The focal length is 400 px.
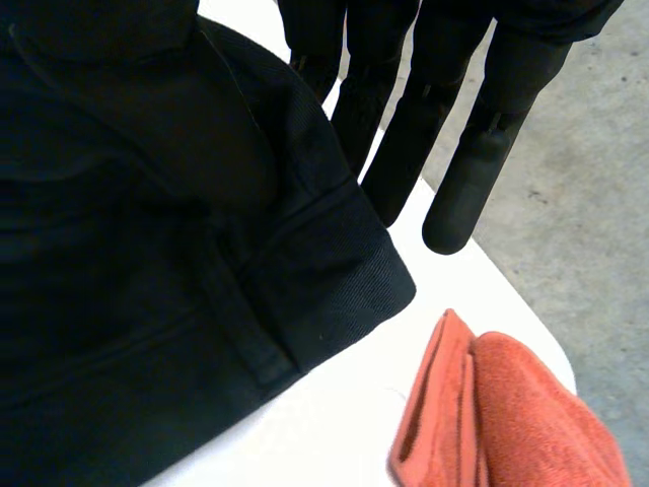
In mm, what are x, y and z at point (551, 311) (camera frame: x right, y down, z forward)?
(349, 109, 601)

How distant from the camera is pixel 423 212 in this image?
52.8cm

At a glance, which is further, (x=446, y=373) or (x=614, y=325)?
(x=614, y=325)

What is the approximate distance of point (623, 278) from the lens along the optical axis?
1.778 ft

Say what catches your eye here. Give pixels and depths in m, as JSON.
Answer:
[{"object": "orange towel", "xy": [527, 405], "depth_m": 0.278}]

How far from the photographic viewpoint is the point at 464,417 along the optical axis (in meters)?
0.286

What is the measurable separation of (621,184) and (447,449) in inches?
17.48

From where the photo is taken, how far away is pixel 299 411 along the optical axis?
0.219 m

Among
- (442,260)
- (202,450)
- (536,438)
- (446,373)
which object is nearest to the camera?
(202,450)

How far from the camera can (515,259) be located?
23.65 inches

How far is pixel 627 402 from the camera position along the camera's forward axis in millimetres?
594

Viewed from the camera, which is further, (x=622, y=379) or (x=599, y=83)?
(x=622, y=379)

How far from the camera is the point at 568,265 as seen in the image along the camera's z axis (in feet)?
1.867

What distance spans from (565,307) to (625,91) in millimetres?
302

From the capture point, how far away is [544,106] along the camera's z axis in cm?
52.0

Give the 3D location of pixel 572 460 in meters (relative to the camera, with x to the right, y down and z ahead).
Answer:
(0.157, 0.138, 0.248)

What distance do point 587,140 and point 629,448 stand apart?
48.4cm

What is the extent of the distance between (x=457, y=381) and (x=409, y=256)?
0.144 metres
